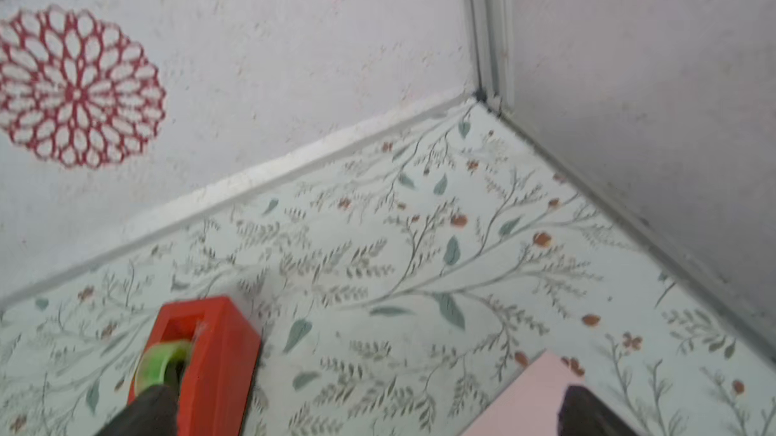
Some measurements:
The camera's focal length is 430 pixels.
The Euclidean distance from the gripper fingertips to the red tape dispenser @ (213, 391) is 23.9 centimetres.
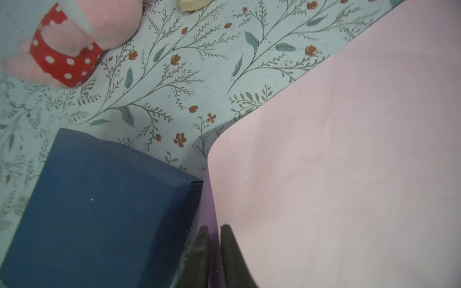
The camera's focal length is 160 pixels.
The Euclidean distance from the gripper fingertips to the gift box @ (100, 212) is 9.2 centimetres.
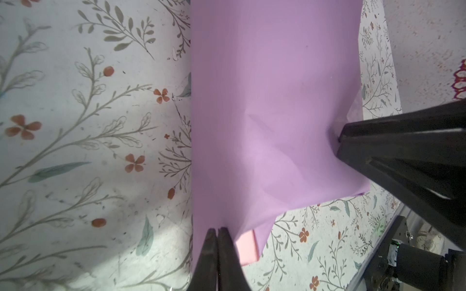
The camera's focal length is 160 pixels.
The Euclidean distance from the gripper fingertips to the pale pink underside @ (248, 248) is 9.2 centimetres.
